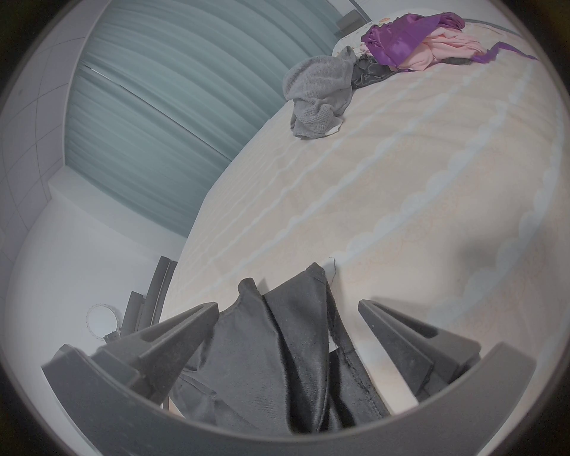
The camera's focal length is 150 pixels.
* **estimated depth of the point at (237, 109):** 111.0 cm
* **distance camera to the point at (237, 305):** 19.0 cm
* **the point at (194, 323) observed depth:** 6.4 cm
* **sensor-to-point at (200, 250) distance:** 50.7 cm
* **the point at (257, 192) z distance from camera:** 34.9 cm
* **the point at (371, 247) distance to camera:** 11.4 cm
* **depth at the point at (361, 119):** 19.7 cm
